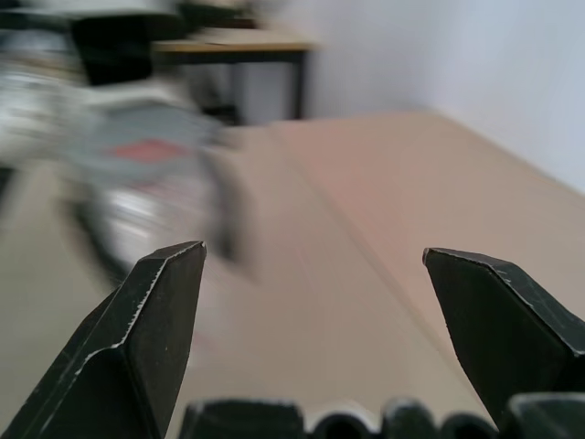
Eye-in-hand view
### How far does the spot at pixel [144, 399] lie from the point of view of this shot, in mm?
Roughly 63 mm.

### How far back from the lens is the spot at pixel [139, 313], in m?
Roughly 0.063 m.

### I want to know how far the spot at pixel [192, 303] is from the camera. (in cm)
Roughly 9.3 cm.

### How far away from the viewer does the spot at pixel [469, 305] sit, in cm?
Roughly 8.2 cm.

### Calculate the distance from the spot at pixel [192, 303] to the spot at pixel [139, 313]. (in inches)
Roughly 1.2 in.

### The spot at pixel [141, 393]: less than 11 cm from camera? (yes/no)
Yes.

